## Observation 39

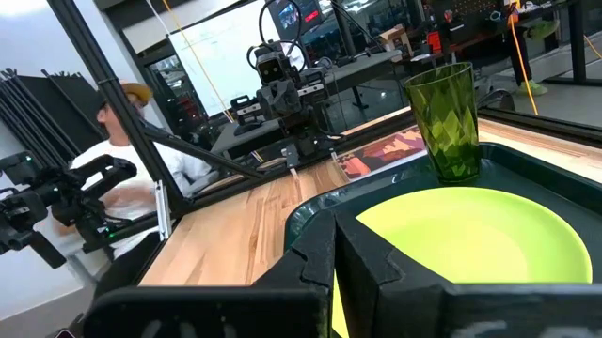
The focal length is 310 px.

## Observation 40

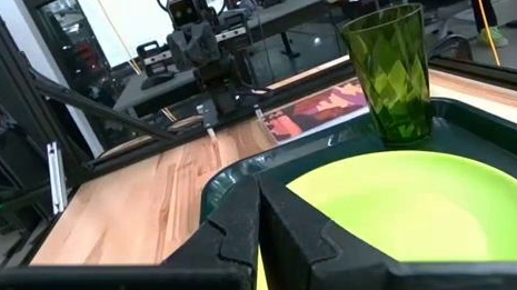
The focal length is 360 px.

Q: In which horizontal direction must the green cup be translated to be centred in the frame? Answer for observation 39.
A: left
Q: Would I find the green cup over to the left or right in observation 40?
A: right
